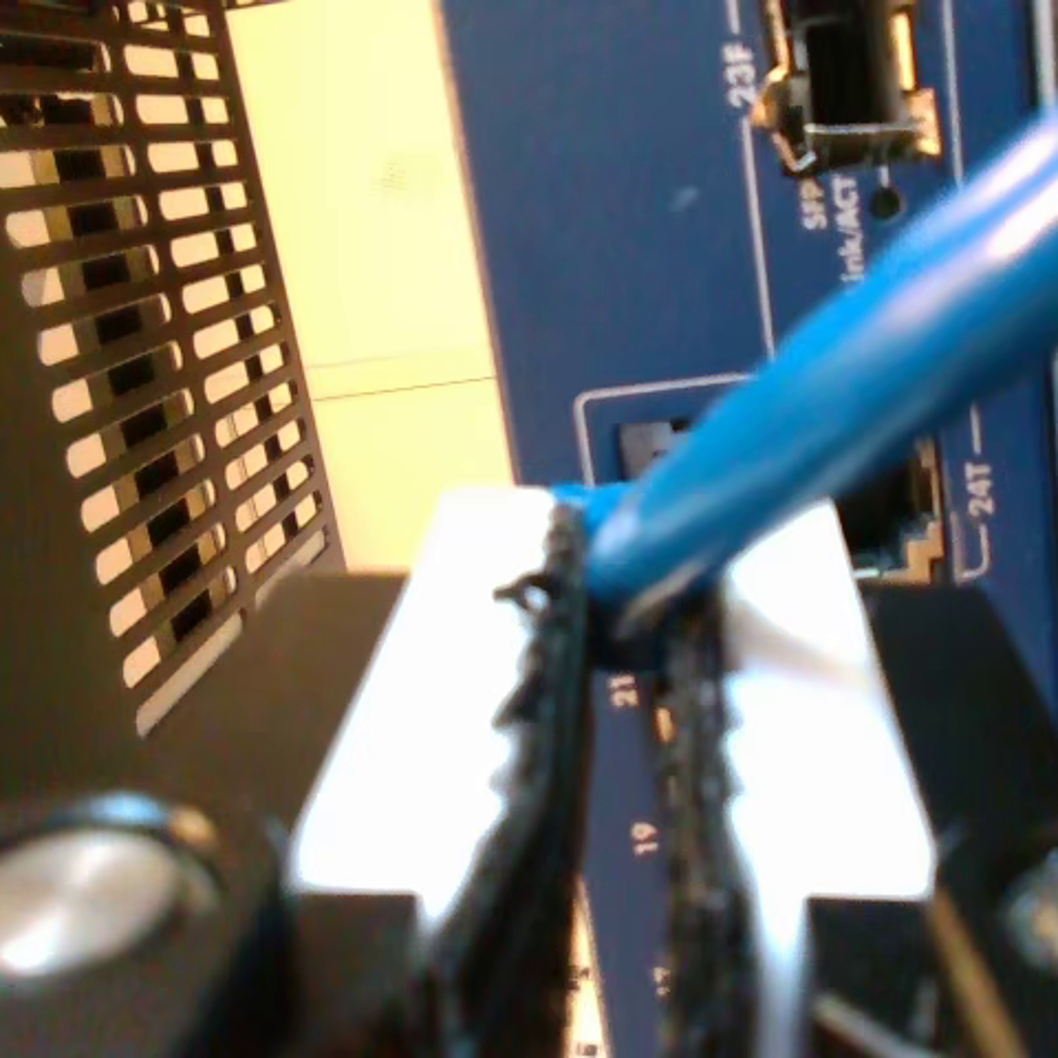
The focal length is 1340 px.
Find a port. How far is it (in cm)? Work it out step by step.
Position in the image: (840, 104)
Endpoints: (763, 88), (931, 88)
Apparent span = 931 - 763 = 168 px
True span ≈ 1.2 cm
Depth = focal length · true span / apparent span = 1340 · 1.2 / 168 = 9.6 cm
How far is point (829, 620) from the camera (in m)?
0.085
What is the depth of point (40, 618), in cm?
31.6
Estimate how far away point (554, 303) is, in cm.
10.6
